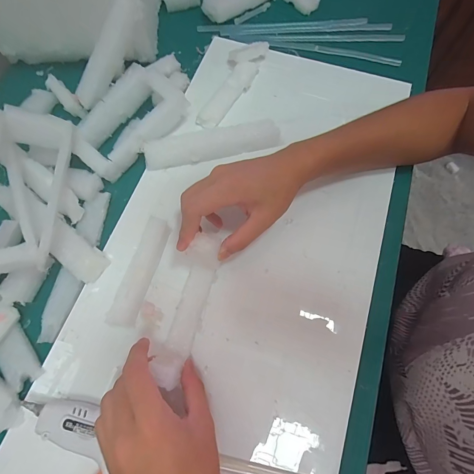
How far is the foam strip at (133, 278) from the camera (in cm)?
31.9
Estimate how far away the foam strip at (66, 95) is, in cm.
40.1
